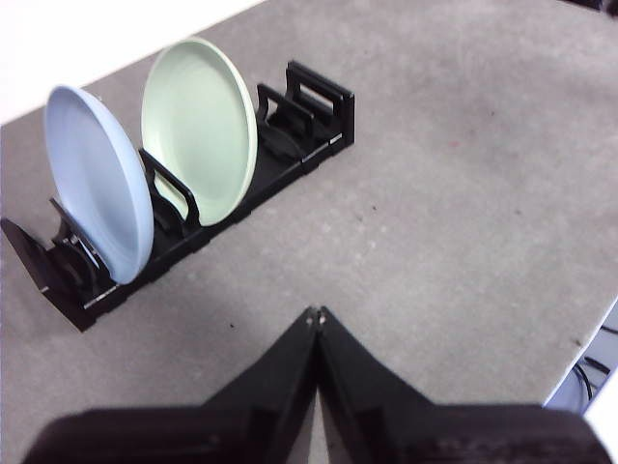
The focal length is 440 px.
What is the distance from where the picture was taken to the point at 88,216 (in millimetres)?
496

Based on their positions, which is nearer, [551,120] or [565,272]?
[565,272]

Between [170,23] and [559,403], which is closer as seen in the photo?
[559,403]

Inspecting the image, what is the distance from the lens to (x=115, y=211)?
46.4cm

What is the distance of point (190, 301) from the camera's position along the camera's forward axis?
463 millimetres

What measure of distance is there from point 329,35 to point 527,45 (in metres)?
0.33

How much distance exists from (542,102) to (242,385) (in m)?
0.67

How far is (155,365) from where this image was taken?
421mm

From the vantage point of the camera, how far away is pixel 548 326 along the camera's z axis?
42.3cm

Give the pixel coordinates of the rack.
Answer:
(310, 101)

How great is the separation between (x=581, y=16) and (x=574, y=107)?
0.28m

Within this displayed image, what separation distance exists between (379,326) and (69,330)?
316 millimetres

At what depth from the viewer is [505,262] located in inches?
18.44

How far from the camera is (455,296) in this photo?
1.465 feet

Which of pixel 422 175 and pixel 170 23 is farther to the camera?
pixel 170 23

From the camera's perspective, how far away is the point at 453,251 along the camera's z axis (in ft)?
1.57

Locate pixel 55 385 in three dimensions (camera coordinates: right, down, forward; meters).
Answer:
(-0.246, 0.144, 0.415)

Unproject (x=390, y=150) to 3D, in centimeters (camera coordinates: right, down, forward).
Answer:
(9.9, -11.0, 58.7)
